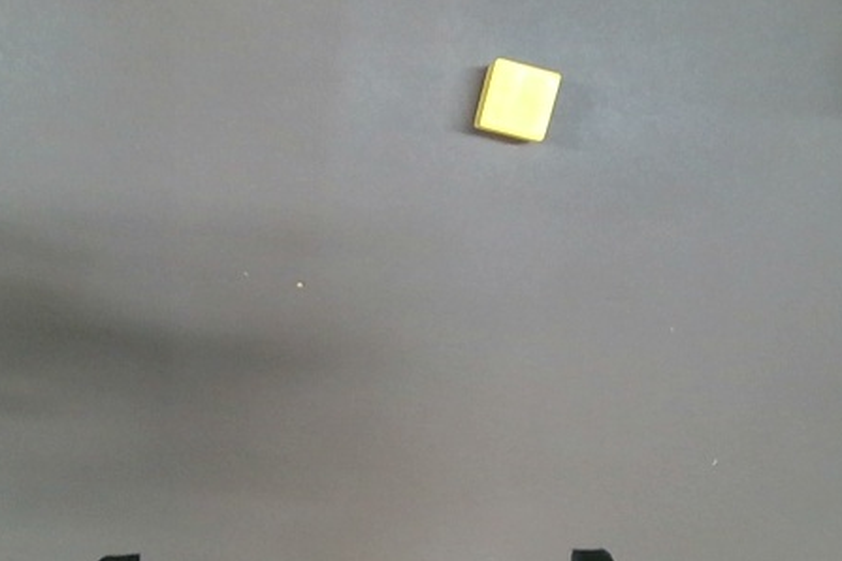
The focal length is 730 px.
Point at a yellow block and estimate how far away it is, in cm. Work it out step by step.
Position in the image: (520, 91)
Edge pixels: (508, 135), (526, 65)
Size in the image = √((526 - 508)² + (135 - 65)²) = 72 px
Real size ≈ 5.0 cm
Depth = focal length · real size / size in the image = 730 · 5.0 / 72 = 50.7 cm
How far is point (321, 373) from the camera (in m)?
0.620
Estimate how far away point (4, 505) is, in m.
0.650
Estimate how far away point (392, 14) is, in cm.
55.7
